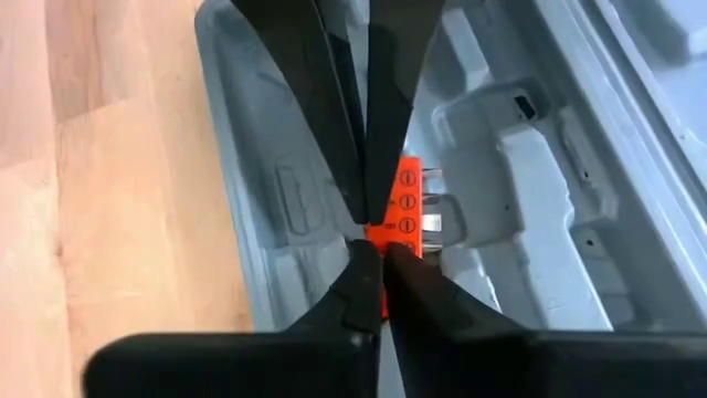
1. How far is point column 114, row 284 from me, looking through this camera?
a. 0.42 m b. 0.15 m c. 0.21 m d. 0.30 m
b
2. Length of the straight line joining point column 464, row 80 and point column 0, row 148?
a. 0.10 m b. 0.22 m
b
3. Estimate the distance from the camera to point column 464, row 80.
a. 0.85 m b. 0.14 m c. 0.25 m d. 0.46 m
b
